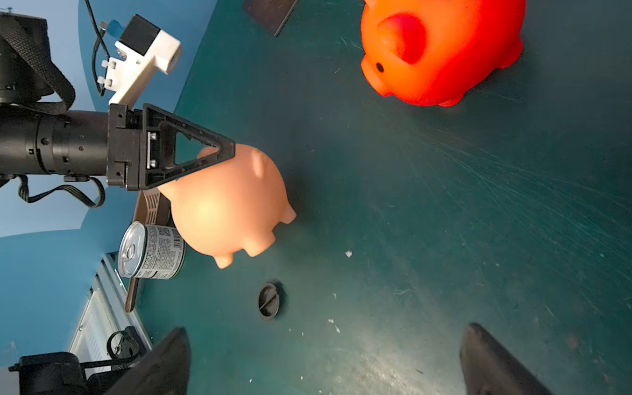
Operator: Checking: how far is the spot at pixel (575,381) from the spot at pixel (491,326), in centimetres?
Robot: about 4.8 centimetres
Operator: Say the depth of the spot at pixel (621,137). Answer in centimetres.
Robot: about 20.0 centimetres
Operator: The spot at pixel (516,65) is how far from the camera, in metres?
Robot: about 0.246 metres
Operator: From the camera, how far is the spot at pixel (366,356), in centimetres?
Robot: about 27.6 centimetres
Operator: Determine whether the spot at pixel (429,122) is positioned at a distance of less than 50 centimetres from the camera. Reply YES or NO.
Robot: YES
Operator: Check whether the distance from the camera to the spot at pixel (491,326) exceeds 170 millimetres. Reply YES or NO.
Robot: YES
